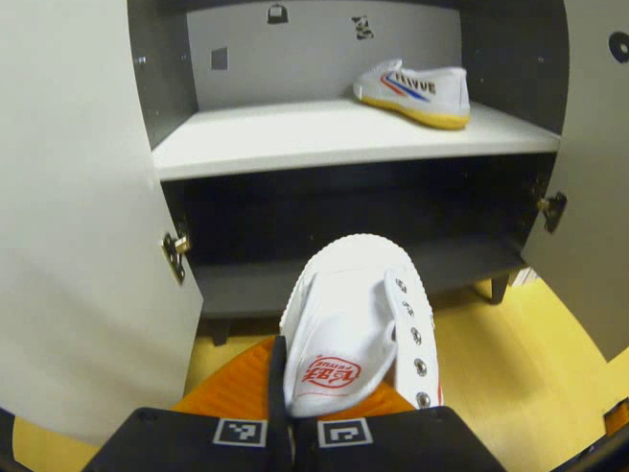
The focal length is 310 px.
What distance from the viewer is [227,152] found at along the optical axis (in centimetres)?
26.3

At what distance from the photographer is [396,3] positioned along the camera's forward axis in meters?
0.37

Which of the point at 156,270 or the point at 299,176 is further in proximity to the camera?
the point at 299,176

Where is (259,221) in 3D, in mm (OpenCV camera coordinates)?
(-88, -26, 483)

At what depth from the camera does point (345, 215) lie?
1.598 feet

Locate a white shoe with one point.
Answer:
[361, 328]

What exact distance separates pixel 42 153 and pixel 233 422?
0.517 feet

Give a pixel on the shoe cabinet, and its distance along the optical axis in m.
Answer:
[350, 136], 0.289 m

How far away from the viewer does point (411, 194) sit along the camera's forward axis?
0.53 m

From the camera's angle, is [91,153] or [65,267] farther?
[91,153]

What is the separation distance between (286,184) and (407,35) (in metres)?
0.39

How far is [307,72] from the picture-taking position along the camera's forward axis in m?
0.44

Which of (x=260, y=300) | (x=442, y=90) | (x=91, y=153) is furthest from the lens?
(x=260, y=300)

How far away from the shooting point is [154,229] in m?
0.24

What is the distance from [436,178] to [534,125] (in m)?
0.25

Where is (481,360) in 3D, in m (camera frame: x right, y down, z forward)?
(0.252, 0.220, 0.377)

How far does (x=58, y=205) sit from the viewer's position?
119mm

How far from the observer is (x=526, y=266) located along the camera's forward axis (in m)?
0.36

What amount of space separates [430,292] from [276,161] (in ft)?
0.84
